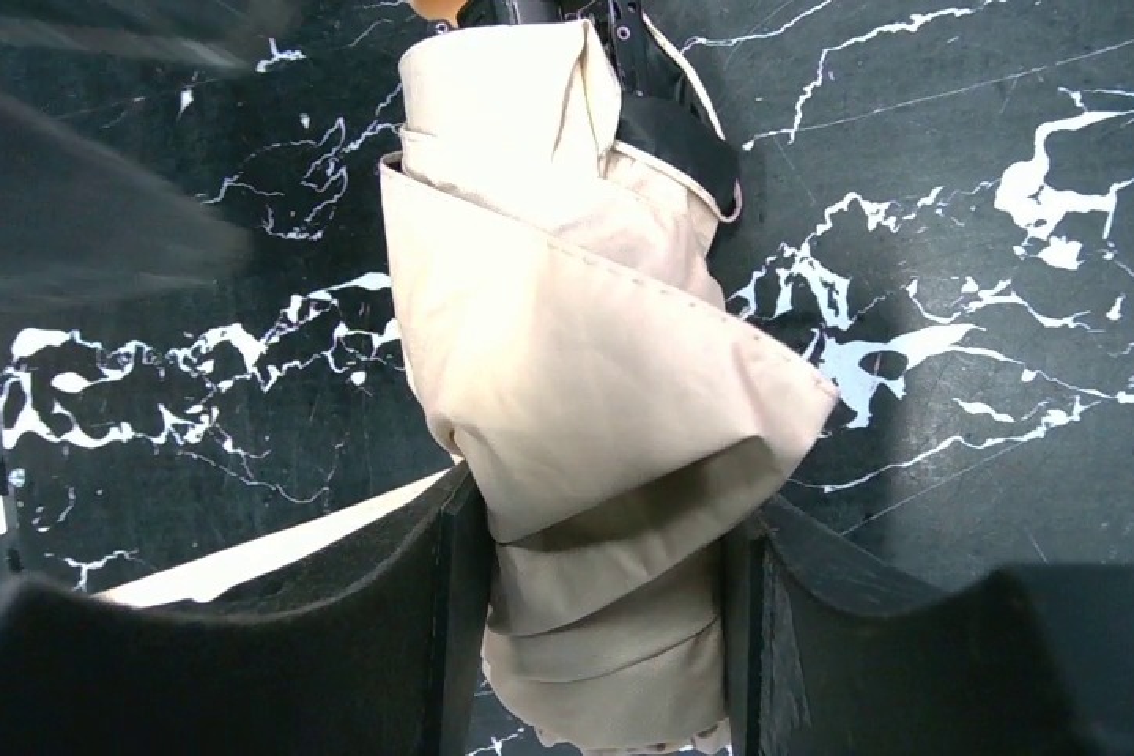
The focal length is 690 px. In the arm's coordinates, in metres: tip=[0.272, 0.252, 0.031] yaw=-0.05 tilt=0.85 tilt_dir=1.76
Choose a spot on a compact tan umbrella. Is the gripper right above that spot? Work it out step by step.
Compact tan umbrella: at (629, 413)
Going straight down, the gripper lands at: (606, 465)
Gap right in the picture ≈ 0.022 m
Gap up in the picture ≈ 0.018 m
Picture right, in the arm's axes = (cos(yaw), sin(yaw)) = (cos(-0.05), sin(-0.05)) = (0.999, -0.050)
Picture up, in the arm's axes = (-sin(yaw), cos(yaw)) = (0.050, 0.999)
Move = gap right × picture right + gap up × picture up = 0.022 × (0.999, -0.050) + 0.018 × (0.050, 0.999) = (0.023, 0.017) m
Target = tip + move = (0.272, 0.252) + (0.023, 0.017) = (0.295, 0.269) m
Distance to move = √(0.023² + 0.017²) = 0.029 m
Lined up (within 0.02 m)? 0.029 ≥ 0.02, so no
